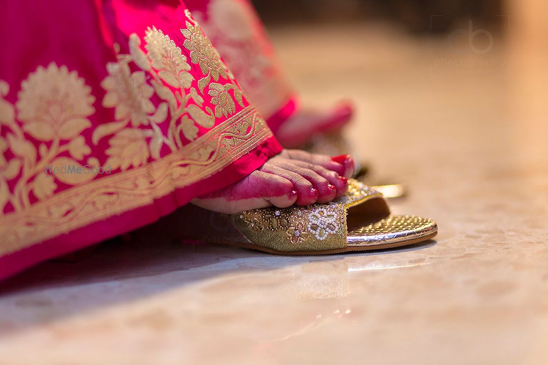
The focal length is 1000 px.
### What is the depth value of the gold sandal at <331, 225> in centimeters?
70.9

